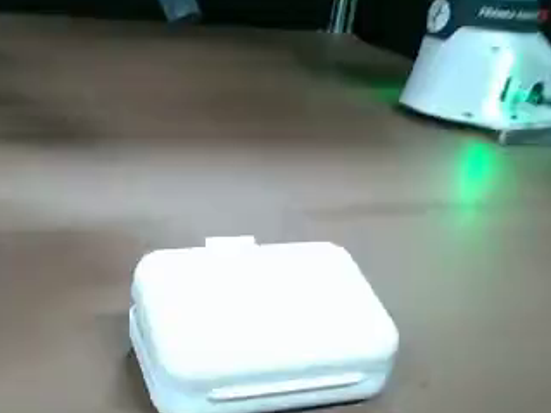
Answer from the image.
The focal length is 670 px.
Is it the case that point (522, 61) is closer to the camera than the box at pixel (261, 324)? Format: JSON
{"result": false}
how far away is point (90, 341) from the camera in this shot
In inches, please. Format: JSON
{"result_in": 12.4}
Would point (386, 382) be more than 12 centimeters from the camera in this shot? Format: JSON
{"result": true}
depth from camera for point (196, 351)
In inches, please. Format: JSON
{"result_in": 10.3}
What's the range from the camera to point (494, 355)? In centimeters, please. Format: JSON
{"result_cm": 36.0}
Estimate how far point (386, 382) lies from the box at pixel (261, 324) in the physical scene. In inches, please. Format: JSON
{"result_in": 2.6}
